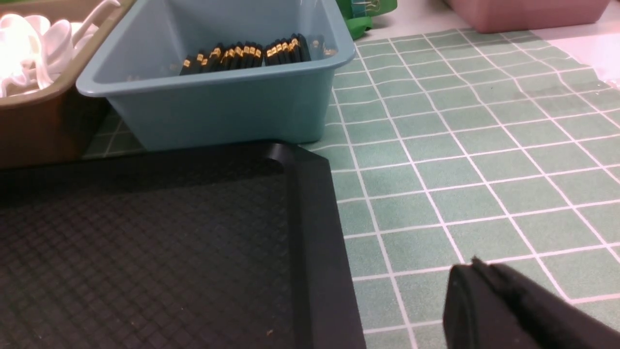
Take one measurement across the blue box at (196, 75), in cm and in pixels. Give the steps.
True size: about 20.9 cm
Opposite edges: (80, 75), (333, 75)
Apparent size = 333 - 80 = 253 px
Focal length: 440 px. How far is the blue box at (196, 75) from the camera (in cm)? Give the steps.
Distance from the camera = focal length * true size / apparent size = 440 * 20.9 / 253 = 36.3 cm
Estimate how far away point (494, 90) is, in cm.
44.0
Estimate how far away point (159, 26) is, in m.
0.54
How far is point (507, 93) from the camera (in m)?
0.43
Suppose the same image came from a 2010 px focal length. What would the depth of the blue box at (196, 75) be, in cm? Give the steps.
Distance from the camera = focal length * true size / apparent size = 2010 * 20.9 / 253 = 166.0 cm
